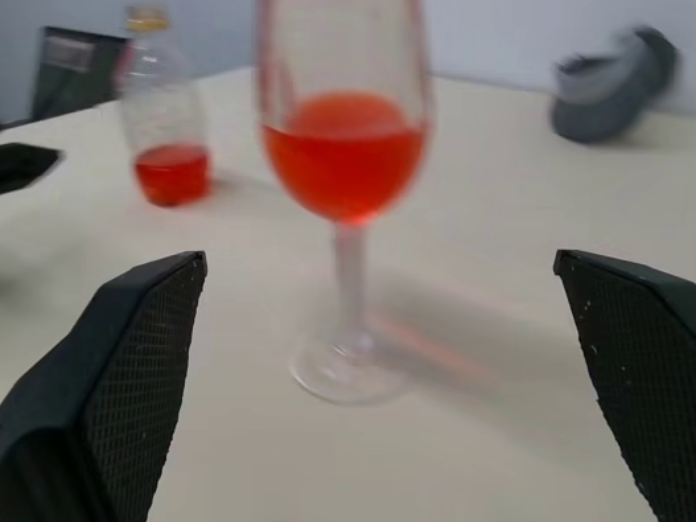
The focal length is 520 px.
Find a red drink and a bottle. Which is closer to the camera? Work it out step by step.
Red drink: at (345, 155), depth: about 18.9 cm
Bottle: at (164, 119), depth: about 39.8 cm
Compare the depths: 18.9 < 39.8
Closer to the camera: red drink
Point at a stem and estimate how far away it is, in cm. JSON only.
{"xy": [351, 340], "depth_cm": 26.6}
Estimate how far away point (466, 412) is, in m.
0.24
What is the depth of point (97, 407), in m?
0.06
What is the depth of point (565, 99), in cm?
50.8
